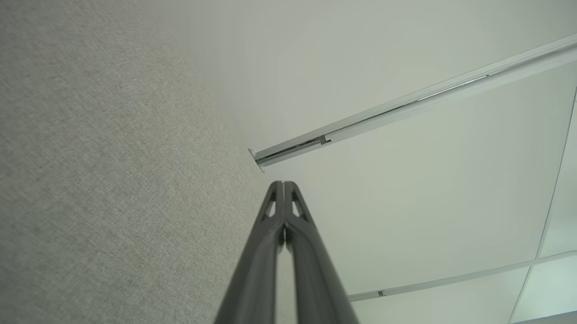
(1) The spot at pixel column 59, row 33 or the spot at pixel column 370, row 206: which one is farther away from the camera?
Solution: The spot at pixel column 370, row 206
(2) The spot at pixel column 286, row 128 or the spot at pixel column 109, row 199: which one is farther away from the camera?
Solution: The spot at pixel column 286, row 128
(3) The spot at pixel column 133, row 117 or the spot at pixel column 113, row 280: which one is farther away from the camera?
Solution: The spot at pixel column 133, row 117
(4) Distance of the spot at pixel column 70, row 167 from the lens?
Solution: About 13.8 centimeters
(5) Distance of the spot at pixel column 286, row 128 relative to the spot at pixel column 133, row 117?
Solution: About 58.3 centimeters
